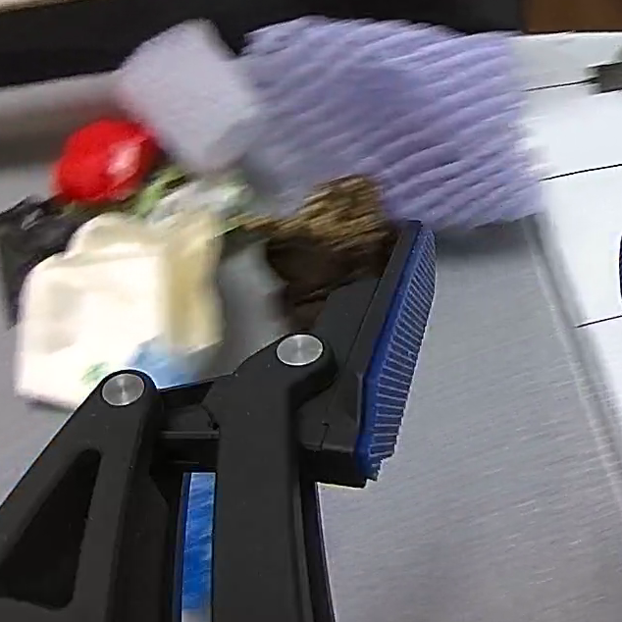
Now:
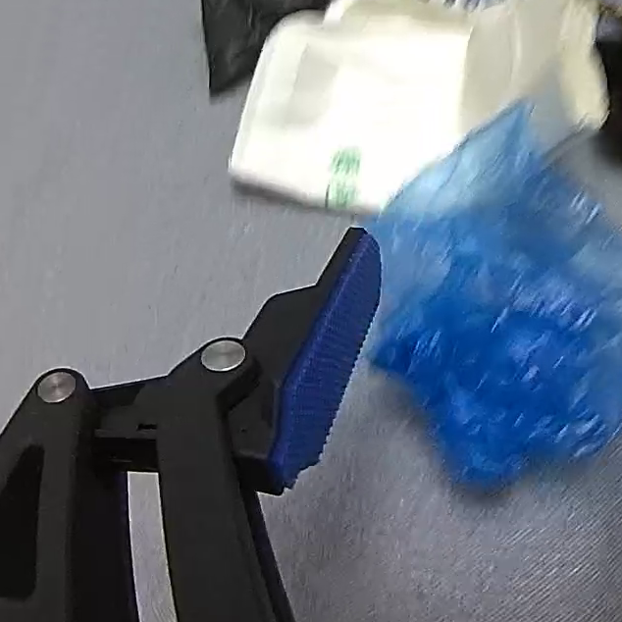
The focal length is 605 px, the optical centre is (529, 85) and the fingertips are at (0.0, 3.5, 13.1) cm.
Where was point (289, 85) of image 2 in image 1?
[48, 316]
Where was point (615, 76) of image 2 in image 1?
[282, 272]
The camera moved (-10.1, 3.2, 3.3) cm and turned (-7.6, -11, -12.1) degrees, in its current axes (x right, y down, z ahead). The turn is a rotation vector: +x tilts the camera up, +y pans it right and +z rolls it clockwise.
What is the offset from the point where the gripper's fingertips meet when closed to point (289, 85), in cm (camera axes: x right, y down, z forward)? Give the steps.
In image 1: (48, 316)
Lens distortion: too large to triangulate
Depth ≈ 20.5 cm
Right of the camera ≈ -8.6 cm
Down from the camera ≈ 0.0 cm
From the fingertips = (right, down, depth) − fingertips = (-8.6, 0.0, 20.5) − (0.0, 3.5, 13.1) = (-8.6, -3.5, 7.4) cm
Is that point where the fingertips would close? no
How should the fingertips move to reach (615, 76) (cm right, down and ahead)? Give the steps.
In image 1: (282, 272)
Lens distortion: too large to triangulate
Depth ≈ 22.0 cm
Right of the camera = (x − centre x) × depth / focal length = (615 − 529) × 22.0 / 605 = 3.1 cm
Down from the camera = (y − centre y) × depth / focal length = (76 − 85) × 22.0 / 605 = -0.3 cm
From the fingertips = (right, down, depth) − fingertips = (3.1, -0.3, 22.0) − (0.0, 3.5, 13.1) = (3.1, -3.8, 8.9) cm
Is that point where the fingertips would close? no
